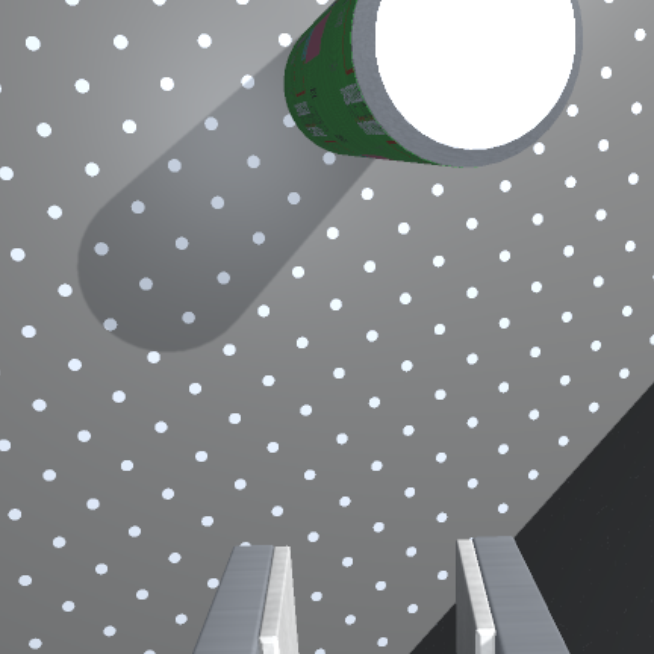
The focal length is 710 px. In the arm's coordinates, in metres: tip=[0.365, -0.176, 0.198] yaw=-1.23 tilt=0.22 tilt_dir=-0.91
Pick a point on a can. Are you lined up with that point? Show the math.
Can: pixel (441, 50)
Spot straight below the gripper: (260, 297)
Gap right in the picture ≈ 0.033 m
Gap up in the picture ≈ 0.080 m
Picture right, in the arm's axes = (cos(yaw), sin(yaw)) = (cos(-1.23), sin(-1.23)) = (0.334, -0.942)
Picture up, in the arm's axes = (-sin(yaw), cos(yaw)) = (0.942, 0.334)
Move = gap right * picture right + gap up * picture up = 0.033 * (0.334, -0.942) + 0.080 * (0.942, 0.334) = (0.086, -0.004) m
New position = tip + move = (0.365, -0.176) + (0.086, -0.004) = (0.451, -0.180) m
Distance to move = sqrt(0.086^2 + (-0.004)^2) = 0.086 m
Lined up (within 0.02 m)? 0.086 >= 0.02, so no
